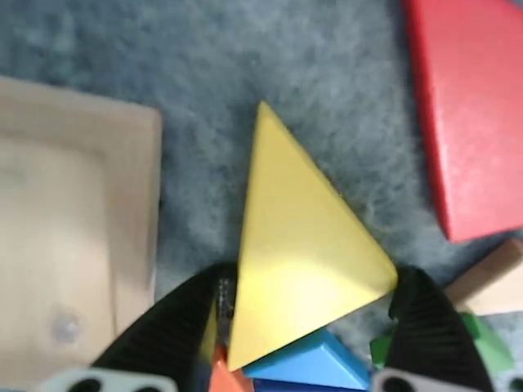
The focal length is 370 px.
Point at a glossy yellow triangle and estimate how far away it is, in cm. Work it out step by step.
Pixel: (290, 237)
Opposite edges: (241, 235), (385, 253)
Apparent size = √((385 − 241)² + (253 − 235)²) = 145 px
True size ≈ 4.0 cm
Distance = focal length × true size / apparent size = 370 × 4.0 / 145 = 10.2 cm
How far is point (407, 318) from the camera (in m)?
0.093
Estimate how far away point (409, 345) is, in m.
0.085
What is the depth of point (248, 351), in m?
0.120
